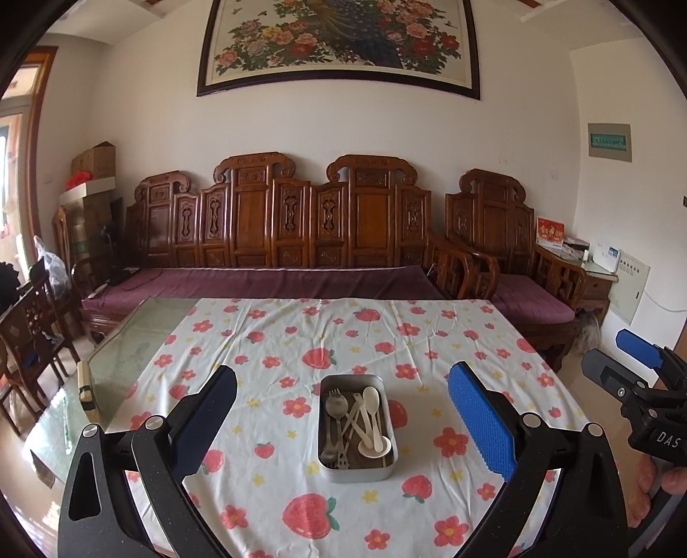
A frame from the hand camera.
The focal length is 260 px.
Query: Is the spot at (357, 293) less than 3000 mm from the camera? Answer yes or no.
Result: yes
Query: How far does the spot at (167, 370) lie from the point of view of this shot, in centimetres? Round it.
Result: approximately 53 cm
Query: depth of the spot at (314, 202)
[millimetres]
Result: approximately 1432 mm
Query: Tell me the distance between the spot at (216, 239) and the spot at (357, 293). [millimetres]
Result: approximately 943 mm
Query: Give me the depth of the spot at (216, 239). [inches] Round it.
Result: approximately 58 in
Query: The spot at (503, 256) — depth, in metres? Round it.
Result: approximately 1.48 m
